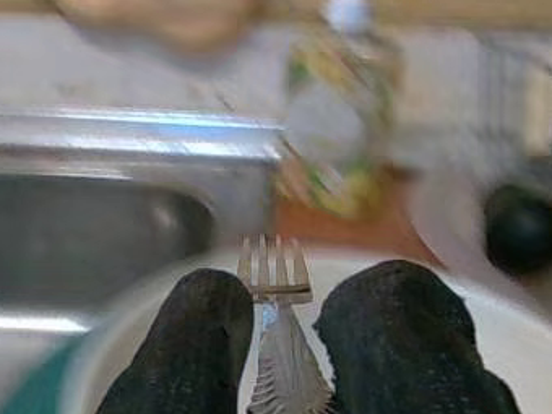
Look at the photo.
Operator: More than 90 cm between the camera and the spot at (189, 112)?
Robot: no
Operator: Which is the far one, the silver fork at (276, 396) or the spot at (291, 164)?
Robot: the spot at (291, 164)
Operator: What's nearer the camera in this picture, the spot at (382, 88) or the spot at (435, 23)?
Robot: the spot at (382, 88)
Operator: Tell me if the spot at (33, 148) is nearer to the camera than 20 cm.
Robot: no
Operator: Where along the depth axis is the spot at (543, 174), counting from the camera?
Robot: 46.1 cm
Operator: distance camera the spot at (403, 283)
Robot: 8.8 cm
